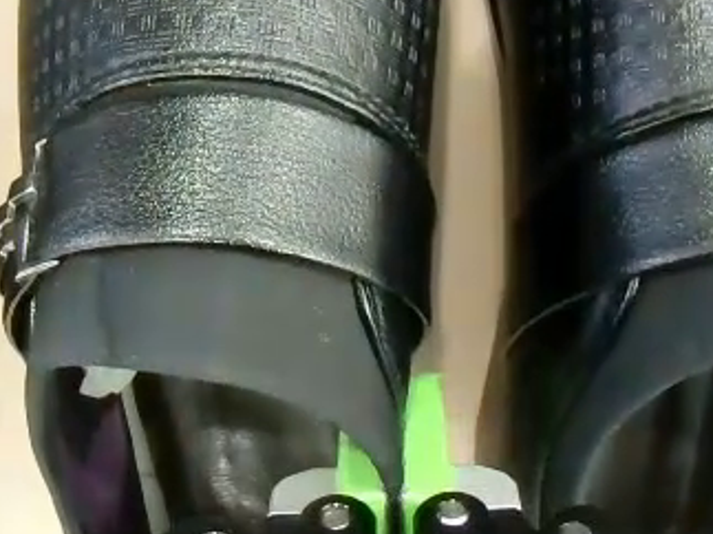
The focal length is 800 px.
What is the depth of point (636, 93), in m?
0.127
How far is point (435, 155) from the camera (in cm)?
19.9
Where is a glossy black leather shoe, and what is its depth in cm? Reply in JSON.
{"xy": [215, 226], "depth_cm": 10.5}
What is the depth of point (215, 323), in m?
0.100
